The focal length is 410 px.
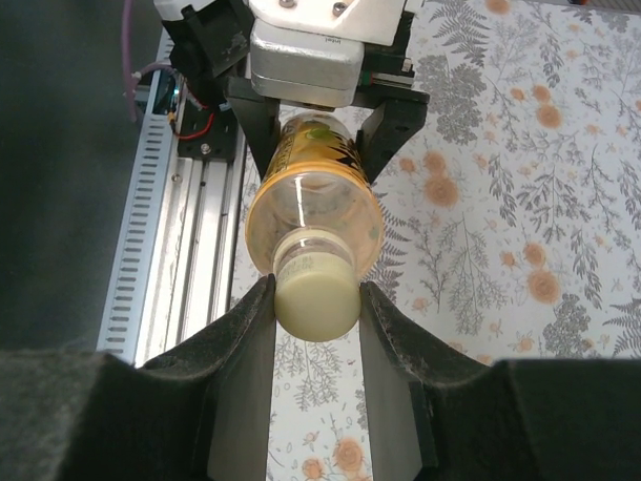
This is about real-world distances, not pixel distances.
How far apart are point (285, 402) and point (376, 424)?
1.157 ft

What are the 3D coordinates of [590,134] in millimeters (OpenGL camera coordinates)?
(396, 155, -595)

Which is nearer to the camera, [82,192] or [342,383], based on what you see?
[342,383]

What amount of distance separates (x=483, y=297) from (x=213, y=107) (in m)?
0.41

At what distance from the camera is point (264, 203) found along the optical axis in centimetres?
17.5

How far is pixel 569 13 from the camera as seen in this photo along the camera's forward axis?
67.6 centimetres

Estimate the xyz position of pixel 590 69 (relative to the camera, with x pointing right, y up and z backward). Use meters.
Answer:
(0.425, 0.269, -0.638)

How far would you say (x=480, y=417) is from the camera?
1.83 inches

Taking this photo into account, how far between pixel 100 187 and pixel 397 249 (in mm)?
365

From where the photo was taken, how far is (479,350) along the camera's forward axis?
1.559 ft

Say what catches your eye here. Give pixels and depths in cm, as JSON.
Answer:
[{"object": "pale yellow cap", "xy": [315, 298], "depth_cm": 13.8}]

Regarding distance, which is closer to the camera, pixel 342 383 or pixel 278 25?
pixel 278 25

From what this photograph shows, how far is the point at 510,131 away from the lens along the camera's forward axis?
58.1 centimetres

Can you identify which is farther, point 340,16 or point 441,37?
point 441,37

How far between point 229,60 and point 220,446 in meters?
0.45

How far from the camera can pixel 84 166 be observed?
19.63 inches

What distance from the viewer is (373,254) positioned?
0.19m

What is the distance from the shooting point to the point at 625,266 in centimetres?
53.0
